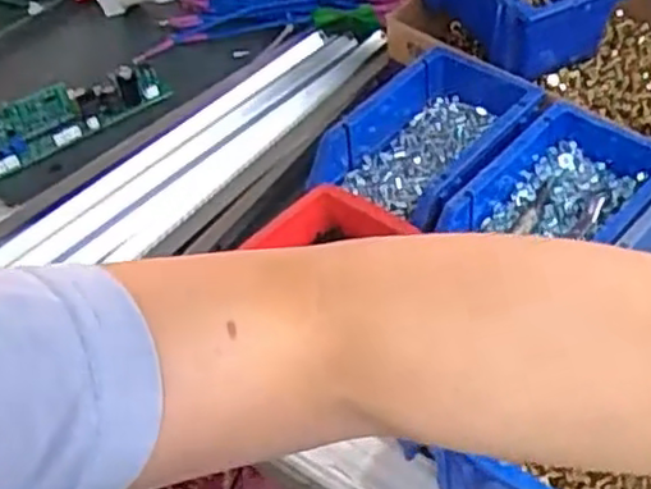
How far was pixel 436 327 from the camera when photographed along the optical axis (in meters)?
0.246

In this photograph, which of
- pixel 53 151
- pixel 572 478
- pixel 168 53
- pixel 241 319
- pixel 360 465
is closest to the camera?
pixel 241 319

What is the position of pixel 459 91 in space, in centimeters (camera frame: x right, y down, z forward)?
(10.5, -11.9, 65.6)

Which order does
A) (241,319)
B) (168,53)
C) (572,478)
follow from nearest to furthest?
(241,319)
(572,478)
(168,53)

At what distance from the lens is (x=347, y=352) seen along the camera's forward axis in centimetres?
25.2

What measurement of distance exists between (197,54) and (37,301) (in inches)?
23.91

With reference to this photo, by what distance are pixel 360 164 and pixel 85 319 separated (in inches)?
16.72

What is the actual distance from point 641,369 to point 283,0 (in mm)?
659

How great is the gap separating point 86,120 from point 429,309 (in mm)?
549

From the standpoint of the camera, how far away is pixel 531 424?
23.7cm

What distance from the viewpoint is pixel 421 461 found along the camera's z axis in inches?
19.56

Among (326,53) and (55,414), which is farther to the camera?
(326,53)

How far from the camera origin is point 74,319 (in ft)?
0.755

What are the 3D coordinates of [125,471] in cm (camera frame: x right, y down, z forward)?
(-5.2, 6.0, 22.8)

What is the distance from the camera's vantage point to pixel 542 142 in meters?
0.598

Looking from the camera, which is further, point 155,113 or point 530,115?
point 155,113

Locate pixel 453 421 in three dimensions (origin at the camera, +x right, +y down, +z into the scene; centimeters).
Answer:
(3.8, 5.2, 25.1)

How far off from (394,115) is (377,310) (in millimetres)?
421

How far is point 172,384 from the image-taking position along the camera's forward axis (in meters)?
0.239

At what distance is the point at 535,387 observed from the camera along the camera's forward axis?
229mm

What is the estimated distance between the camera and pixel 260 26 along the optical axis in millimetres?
803

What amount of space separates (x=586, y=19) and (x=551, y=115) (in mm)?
98

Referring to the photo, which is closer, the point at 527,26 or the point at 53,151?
the point at 527,26
